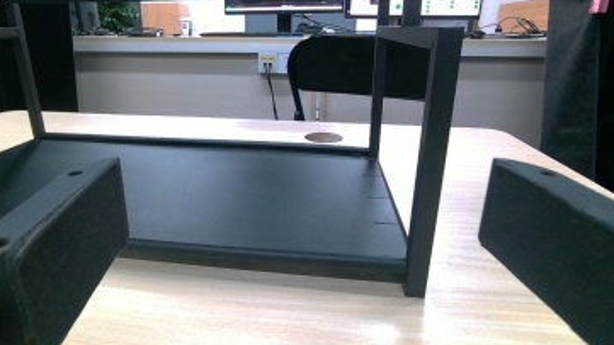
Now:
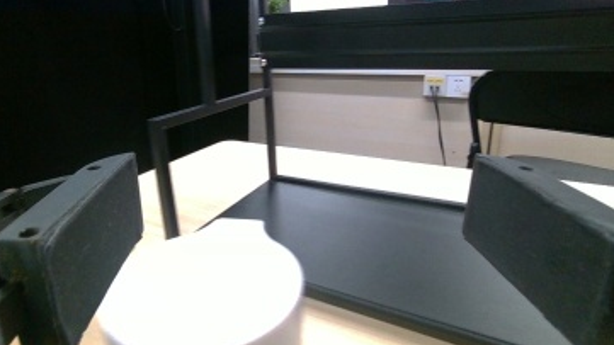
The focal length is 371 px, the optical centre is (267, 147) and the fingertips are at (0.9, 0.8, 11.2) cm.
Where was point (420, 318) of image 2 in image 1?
[212, 248]
